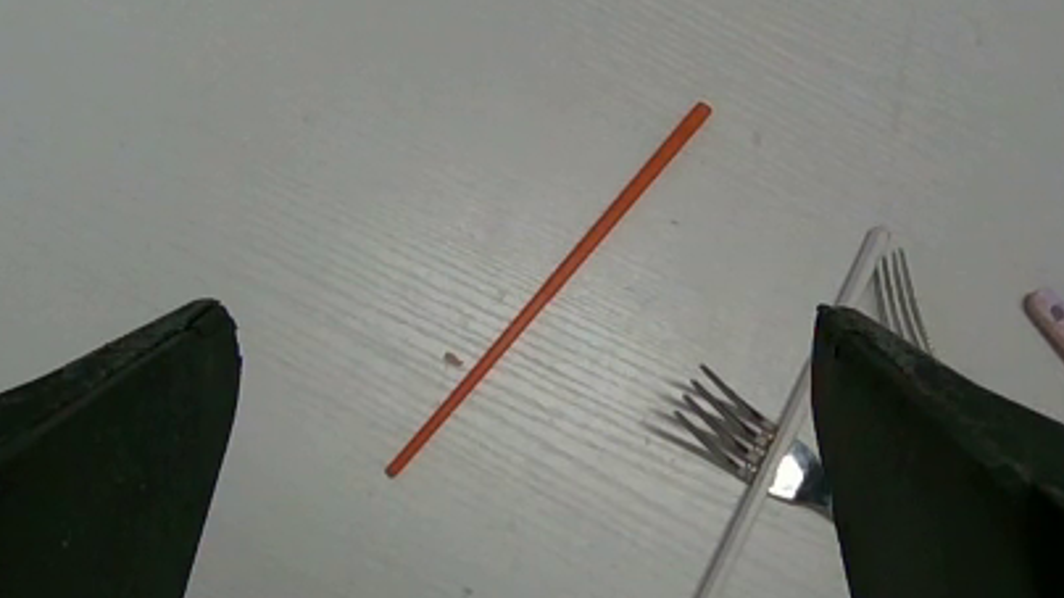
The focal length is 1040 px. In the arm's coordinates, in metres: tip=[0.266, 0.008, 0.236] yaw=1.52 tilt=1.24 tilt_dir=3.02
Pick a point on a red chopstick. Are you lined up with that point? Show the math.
Red chopstick: pixel (691, 122)
Where the gripper would land, going straight down: (402, 474)
Offset right in the image ~ 0.106 m
Offset up in the image ~ 0.140 m
Image right, in the arm's axes = (cos(yaw), sin(yaw)) = (cos(1.52), sin(1.52)) = (0.051, 0.999)
Image up, in the arm's axes = (-sin(yaw), cos(yaw)) = (-0.999, 0.051)
Move = offset right * image right + offset up * image up = 0.106 * (0.051, 0.999) + 0.140 * (-0.999, 0.051) = (-0.134, 0.113) m
Target = tip + move = (0.266, 0.008) + (-0.134, 0.113) = (0.132, 0.121) m
Length of the move = sqrt((-0.134)**2 + 0.113**2) = 0.175 m
Lined up (within 0.02 m)? 0.175 >= 0.02, so no
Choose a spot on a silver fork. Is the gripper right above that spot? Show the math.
Silver fork: pixel (725, 425)
Where the gripper would land, going straight down: (402, 474)
Offset right in the image ~ 0.117 m
Offset up in the image ~ 0.020 m
Image right, in the arm's axes = (cos(yaw), sin(yaw)) = (cos(1.52), sin(1.52)) = (0.051, 0.999)
Image up, in the arm's axes = (-sin(yaw), cos(yaw)) = (-0.999, 0.051)
Move = offset right * image right + offset up * image up = 0.117 * (0.051, 0.999) + 0.020 * (-0.999, 0.051) = (-0.014, 0.118) m
Target = tip + move = (0.266, 0.008) + (-0.014, 0.118) = (0.252, 0.126) m
Length of the move = sqrt((-0.014)**2 + 0.118**2) = 0.119 m
Lined up (within 0.02 m)? 0.119 >= 0.02, so no
